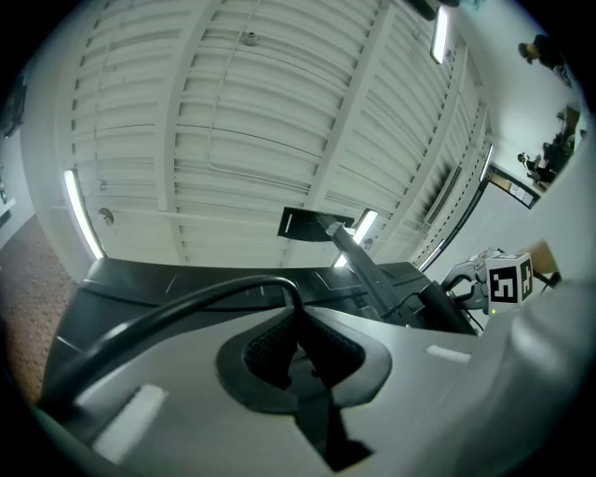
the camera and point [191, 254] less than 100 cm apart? no
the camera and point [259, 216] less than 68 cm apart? no
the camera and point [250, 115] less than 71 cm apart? no
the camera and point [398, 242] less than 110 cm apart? no
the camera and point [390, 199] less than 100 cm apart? no
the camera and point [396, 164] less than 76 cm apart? no
